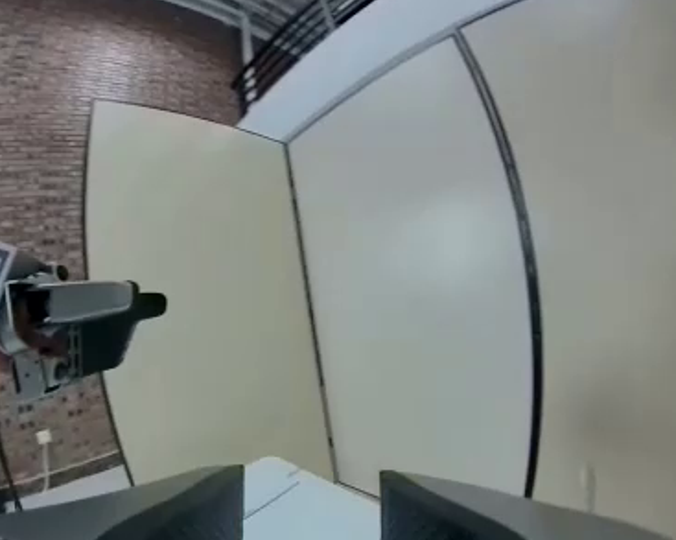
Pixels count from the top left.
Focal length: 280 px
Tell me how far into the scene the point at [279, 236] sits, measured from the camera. ~1.204m
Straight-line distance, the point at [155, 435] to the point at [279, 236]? ~0.896m
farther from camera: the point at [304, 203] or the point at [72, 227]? the point at [72, 227]
